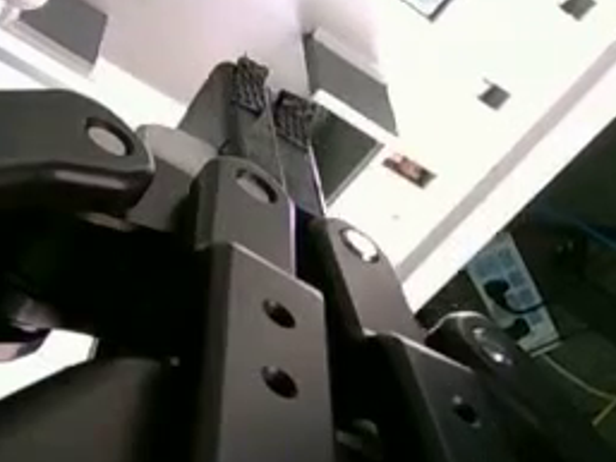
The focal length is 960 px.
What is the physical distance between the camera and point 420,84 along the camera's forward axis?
0.358 meters

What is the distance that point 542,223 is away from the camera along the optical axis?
54.24 inches

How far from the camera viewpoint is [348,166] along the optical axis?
1.072 feet

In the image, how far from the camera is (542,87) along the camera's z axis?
363 mm

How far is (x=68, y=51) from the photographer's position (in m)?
0.300

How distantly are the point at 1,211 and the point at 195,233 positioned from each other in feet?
0.078

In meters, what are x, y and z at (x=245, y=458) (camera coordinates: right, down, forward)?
(-0.005, 0.019, 0.079)

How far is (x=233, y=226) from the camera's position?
118mm

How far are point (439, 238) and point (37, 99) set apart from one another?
0.292m

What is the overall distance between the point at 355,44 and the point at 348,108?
41 mm

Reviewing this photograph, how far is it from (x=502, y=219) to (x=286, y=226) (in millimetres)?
275

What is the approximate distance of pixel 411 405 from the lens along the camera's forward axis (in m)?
0.104

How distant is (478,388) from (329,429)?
29 mm

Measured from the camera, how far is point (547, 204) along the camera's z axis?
1.359 m

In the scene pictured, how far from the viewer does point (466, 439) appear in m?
0.102

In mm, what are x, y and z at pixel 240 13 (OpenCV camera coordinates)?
(-23, -72, 329)

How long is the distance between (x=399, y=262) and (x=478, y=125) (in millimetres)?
64

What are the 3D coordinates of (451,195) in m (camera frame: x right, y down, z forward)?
(0.054, -0.013, 0.385)
